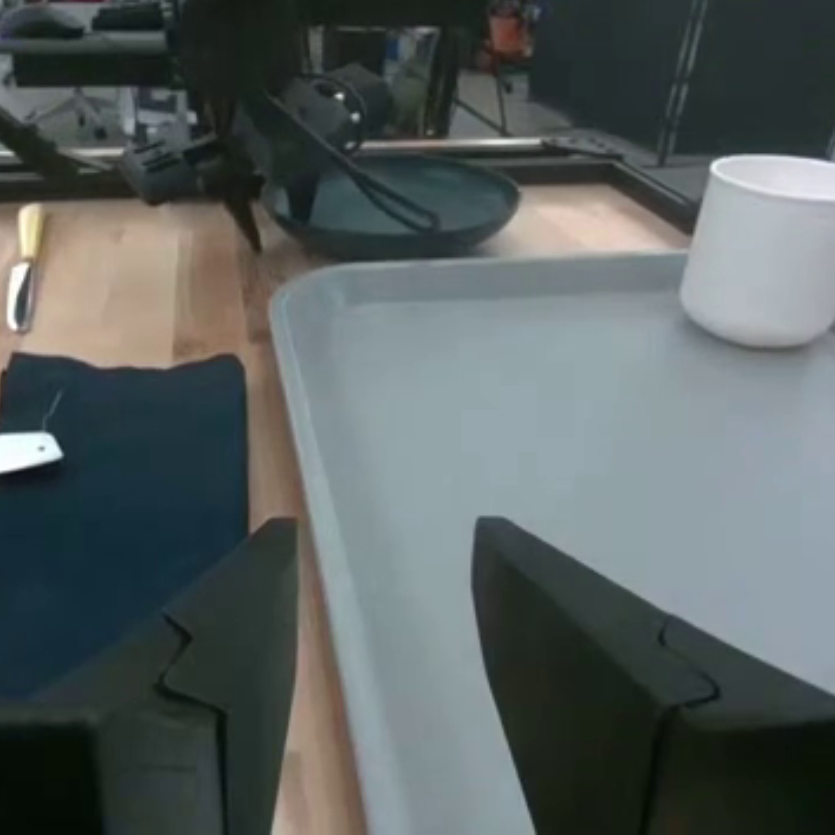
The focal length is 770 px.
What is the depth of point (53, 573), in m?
0.282
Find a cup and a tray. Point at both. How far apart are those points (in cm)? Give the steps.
Cup: at (791, 209), depth ≈ 38.8 cm
Tray: at (812, 490), depth ≈ 33.4 cm
Offset across the image ≈ 14.0 cm
Depth offset = 38.8 - 33.4 = 5.4 cm
Total distance = √(offset across the image² + depth offset²) = √(14.0² + 5.4²) = 15.0 cm
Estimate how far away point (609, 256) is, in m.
0.509
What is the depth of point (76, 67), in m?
1.069
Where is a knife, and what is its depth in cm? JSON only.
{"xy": [29, 221], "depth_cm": 58.5}
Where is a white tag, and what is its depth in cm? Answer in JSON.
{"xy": [13, 452], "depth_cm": 32.9}
